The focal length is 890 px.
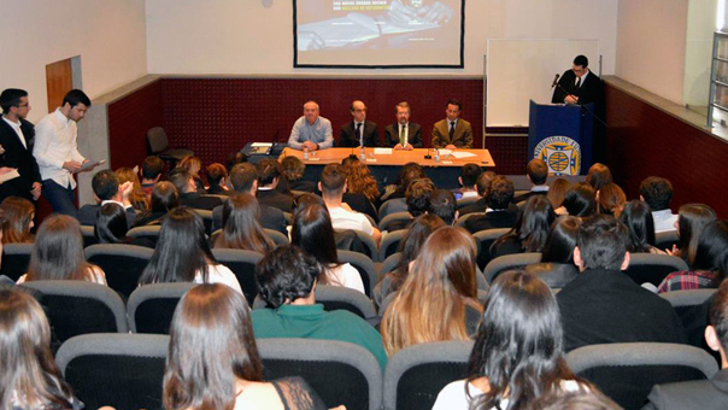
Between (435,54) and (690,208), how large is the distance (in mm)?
7035

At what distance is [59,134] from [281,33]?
174 inches

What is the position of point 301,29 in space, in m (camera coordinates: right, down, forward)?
(-0.79, -2.23, 11.22)

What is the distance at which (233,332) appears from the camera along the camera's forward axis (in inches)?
90.7

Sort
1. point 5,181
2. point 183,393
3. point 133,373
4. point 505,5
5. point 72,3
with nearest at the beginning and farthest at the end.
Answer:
point 183,393 < point 133,373 < point 5,181 < point 72,3 < point 505,5

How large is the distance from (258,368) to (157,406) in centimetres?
73

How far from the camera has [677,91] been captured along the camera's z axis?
28.9 feet

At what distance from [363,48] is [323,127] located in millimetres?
1775

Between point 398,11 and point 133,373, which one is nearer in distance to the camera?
point 133,373

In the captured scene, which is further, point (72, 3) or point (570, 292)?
point (72, 3)

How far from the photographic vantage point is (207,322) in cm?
229

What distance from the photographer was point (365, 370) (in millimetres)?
2669

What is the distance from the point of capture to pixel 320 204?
14.3 feet

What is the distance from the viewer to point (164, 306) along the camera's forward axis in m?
3.39

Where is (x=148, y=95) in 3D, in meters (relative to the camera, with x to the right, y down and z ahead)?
(-2.64, -1.34, 10.86)

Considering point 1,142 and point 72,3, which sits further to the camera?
point 72,3

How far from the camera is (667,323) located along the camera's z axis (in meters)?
3.14

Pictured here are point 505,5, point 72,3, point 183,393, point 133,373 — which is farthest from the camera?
point 505,5

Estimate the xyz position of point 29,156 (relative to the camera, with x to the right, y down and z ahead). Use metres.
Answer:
(-2.72, -0.40, 7.22)

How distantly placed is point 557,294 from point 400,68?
8.24 meters

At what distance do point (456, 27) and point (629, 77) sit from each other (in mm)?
2226

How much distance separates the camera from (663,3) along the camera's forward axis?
925 cm

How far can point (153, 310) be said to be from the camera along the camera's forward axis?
3.41m
